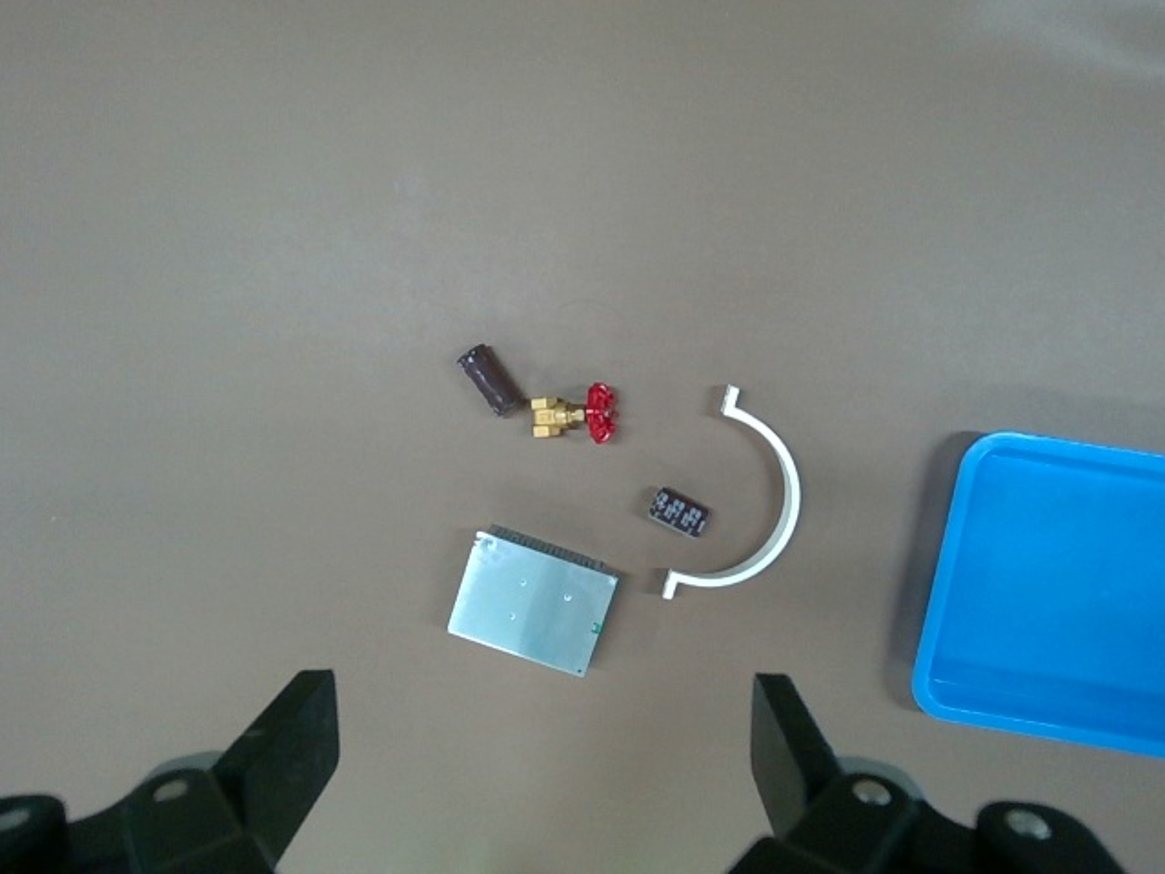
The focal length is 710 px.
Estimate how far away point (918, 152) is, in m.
0.599
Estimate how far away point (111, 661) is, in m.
0.690
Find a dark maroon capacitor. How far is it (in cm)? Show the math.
Pixel: (479, 363)
Edge pixels: (470, 349), (512, 409)
Size in the image = sqrt((512 - 470)^2 + (409 - 349)^2) = 73 px
Physical size: about 6.3 cm
Depth = focal length * physical size / size in the image = 710 * 6.3 / 73 = 61.3 cm
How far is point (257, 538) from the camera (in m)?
0.668
